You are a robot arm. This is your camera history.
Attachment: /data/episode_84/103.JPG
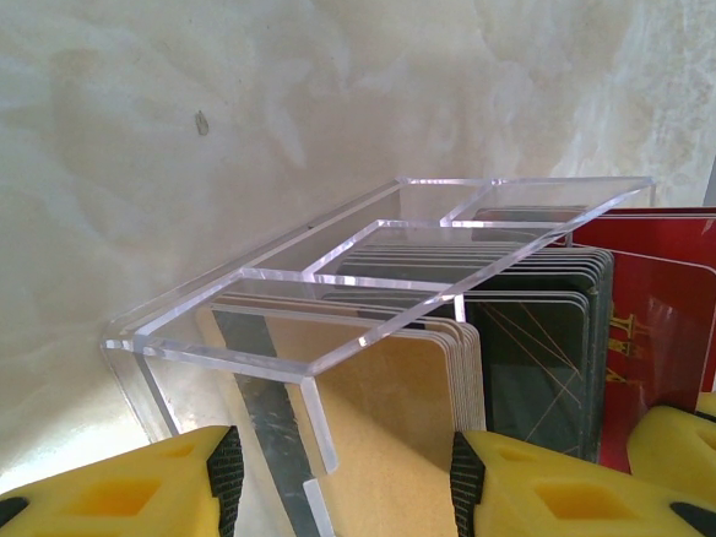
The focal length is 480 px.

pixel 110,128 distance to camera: 9 cm.
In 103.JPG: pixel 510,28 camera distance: 18 cm.
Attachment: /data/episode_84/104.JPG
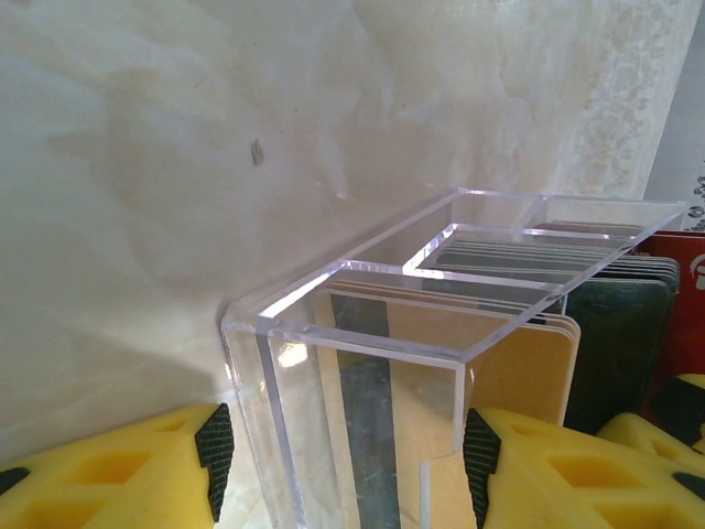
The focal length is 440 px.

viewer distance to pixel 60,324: 7 cm.
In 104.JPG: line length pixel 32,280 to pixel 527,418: 9 cm.
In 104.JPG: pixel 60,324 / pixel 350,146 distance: 7 cm.
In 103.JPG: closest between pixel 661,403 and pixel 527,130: Pixel 661,403.
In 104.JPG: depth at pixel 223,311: 9 cm.
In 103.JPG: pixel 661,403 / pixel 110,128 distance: 13 cm.
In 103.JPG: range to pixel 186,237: 10 cm.
